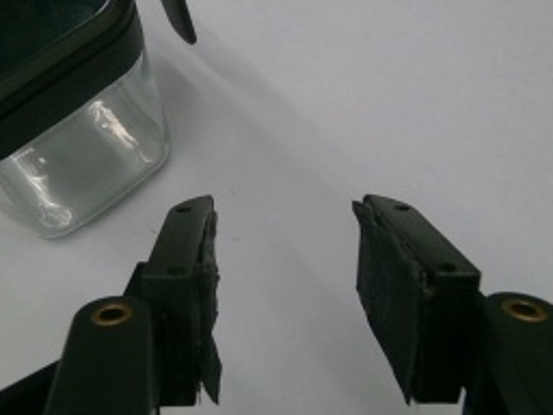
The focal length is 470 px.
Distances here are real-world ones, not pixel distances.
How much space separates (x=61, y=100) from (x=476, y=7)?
0.713ft

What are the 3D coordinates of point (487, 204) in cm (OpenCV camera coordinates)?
(8.9, -0.1, 20.4)

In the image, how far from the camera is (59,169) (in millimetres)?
153

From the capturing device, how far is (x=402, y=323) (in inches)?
3.18

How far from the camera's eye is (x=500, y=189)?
8.16 inches

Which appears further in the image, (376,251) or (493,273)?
(493,273)

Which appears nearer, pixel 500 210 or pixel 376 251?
pixel 376 251

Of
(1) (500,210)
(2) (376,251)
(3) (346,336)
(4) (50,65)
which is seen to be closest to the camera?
(2) (376,251)

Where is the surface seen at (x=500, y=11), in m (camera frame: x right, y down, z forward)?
(0.115, -0.101, 0.247)

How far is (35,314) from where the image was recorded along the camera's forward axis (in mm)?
174

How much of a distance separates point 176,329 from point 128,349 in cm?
1.3

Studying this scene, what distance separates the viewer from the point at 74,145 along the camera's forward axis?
0.15 m

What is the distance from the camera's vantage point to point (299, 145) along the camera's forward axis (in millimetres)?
209

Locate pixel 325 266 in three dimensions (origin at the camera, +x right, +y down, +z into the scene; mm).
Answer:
(19, 24, 189)

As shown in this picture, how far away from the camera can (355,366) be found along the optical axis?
0.17 meters

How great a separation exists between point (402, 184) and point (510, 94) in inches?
2.94

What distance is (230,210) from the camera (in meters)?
0.20

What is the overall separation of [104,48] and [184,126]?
0.09 m

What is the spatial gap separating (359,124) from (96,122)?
0.12 meters

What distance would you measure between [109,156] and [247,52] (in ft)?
0.31

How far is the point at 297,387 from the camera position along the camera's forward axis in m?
0.17

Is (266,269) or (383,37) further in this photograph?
(383,37)

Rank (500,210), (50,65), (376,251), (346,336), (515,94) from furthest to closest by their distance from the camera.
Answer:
(515,94) → (500,210) → (346,336) → (50,65) → (376,251)
